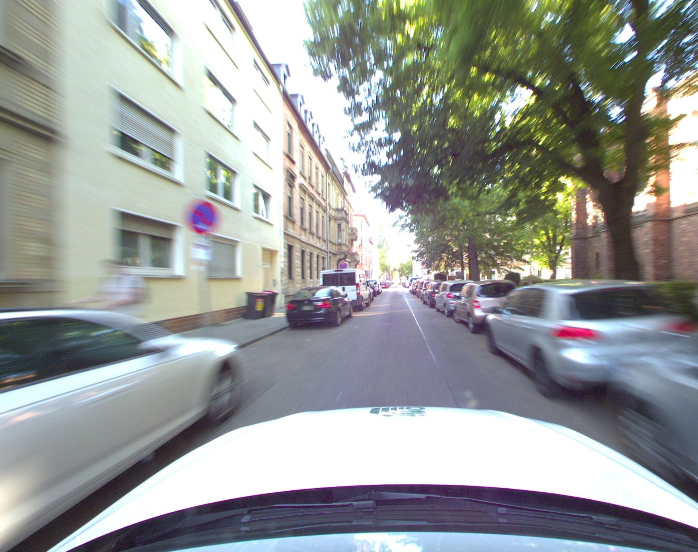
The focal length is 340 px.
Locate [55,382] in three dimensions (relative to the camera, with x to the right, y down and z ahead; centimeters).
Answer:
(-172, 63, 227)

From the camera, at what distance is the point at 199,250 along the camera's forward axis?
1140 cm

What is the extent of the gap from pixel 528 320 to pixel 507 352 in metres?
1.84

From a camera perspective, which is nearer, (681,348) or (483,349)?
(681,348)

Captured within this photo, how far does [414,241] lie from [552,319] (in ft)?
117

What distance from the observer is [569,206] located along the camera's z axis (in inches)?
1539

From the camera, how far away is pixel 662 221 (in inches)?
772

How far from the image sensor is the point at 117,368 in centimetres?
268

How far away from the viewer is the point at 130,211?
8702 mm

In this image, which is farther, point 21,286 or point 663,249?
point 663,249

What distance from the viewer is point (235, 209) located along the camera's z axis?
1388 cm

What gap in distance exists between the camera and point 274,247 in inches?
704

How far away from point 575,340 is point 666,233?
957 inches

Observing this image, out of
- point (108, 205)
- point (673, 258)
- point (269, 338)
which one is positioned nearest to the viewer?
point (108, 205)

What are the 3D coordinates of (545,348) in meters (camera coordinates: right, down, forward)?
(2.50, 0.91, 3.99)

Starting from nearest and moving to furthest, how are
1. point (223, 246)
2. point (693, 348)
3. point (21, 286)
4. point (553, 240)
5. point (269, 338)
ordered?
point (693, 348), point (21, 286), point (269, 338), point (223, 246), point (553, 240)

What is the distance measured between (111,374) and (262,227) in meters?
14.4

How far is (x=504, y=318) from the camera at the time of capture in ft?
18.8

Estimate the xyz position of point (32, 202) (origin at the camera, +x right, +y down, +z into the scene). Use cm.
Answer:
(-538, -125, 664)

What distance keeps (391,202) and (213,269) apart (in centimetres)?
734

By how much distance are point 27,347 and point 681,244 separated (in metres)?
28.5

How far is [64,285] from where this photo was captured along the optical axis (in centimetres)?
711

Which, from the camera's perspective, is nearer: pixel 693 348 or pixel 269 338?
pixel 693 348
